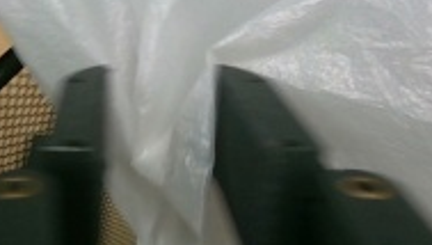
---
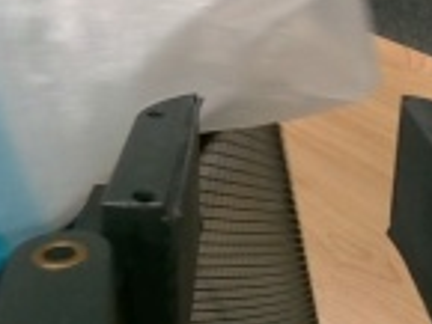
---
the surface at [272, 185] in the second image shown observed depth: 22.4 cm.
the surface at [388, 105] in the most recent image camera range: 51.1 cm.
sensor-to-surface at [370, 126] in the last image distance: 50.2 cm.
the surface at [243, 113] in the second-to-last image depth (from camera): 8.8 cm.
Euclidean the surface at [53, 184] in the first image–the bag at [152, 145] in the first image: 4.5 cm.
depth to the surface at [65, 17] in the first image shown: 11.7 cm.
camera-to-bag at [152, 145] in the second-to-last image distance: 11.4 cm.
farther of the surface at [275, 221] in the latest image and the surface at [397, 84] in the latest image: The surface at [397, 84] in the latest image.
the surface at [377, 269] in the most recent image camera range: 41.6 cm.
